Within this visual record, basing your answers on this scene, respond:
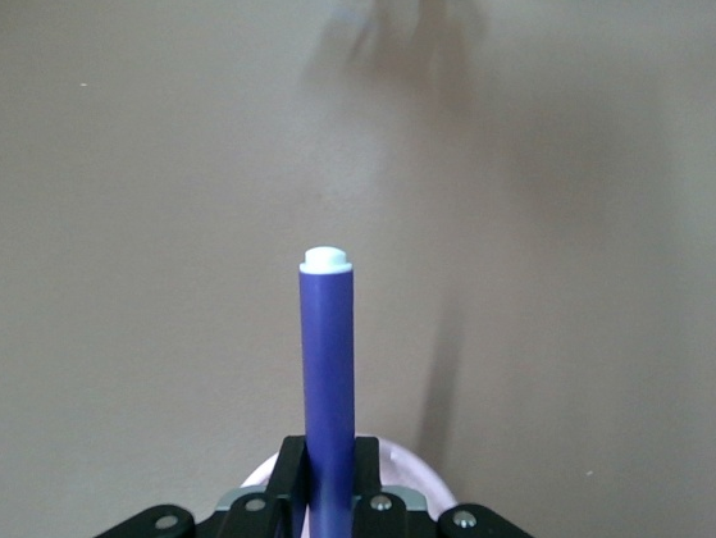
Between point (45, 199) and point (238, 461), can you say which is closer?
point (238, 461)

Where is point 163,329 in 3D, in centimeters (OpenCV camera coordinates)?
(-12.2, 3.8, 31.0)

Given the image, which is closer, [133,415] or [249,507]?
[249,507]

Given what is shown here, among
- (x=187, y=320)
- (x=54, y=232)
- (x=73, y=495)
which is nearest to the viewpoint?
(x=73, y=495)

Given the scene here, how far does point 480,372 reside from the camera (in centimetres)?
29.5

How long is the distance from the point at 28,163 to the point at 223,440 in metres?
0.27

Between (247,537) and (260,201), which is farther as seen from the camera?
(260,201)

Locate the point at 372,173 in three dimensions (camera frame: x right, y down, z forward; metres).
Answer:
(0.010, -0.070, 0.369)

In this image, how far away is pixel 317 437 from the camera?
0.14m

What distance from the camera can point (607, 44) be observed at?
1.435 feet

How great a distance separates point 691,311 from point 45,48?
552mm

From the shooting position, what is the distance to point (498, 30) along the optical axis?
17.58 inches

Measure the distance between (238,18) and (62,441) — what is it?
0.38 metres

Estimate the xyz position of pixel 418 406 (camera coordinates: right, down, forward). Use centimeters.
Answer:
(3.5, 8.0, 28.6)

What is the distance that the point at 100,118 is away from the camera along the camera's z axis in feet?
1.31

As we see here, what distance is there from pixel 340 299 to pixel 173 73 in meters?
0.37

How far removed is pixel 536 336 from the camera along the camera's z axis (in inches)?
12.05

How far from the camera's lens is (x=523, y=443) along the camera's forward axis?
27.5 centimetres

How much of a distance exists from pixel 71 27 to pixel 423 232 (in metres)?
0.38

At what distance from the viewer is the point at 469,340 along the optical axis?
30.5cm

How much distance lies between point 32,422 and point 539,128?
0.40m

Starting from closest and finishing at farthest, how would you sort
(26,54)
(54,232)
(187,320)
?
(187,320) → (54,232) → (26,54)

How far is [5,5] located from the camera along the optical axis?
0.47 m
